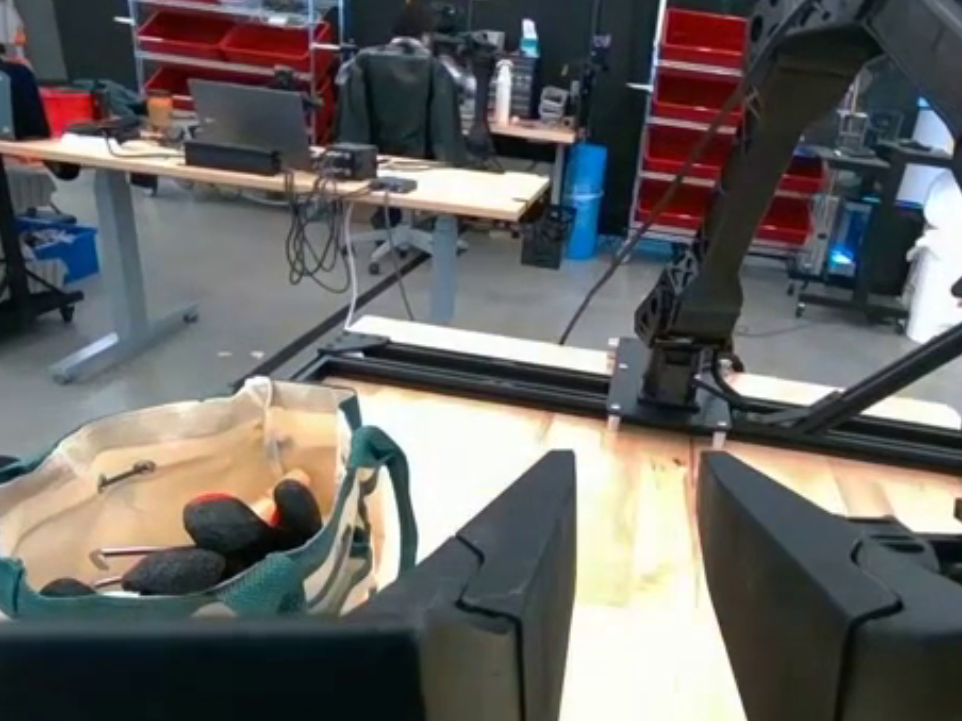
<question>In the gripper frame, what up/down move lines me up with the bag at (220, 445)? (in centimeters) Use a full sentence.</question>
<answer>For the arm to point straight at the bag at (220, 445), its up/down shift in the tool frame is 11.8 cm down.</answer>
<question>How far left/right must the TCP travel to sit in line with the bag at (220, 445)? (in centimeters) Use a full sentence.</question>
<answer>Compared with the fingertips, the bag sits off to the side by 21.3 cm left.</answer>
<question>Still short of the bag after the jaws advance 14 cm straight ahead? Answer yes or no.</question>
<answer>Yes.</answer>
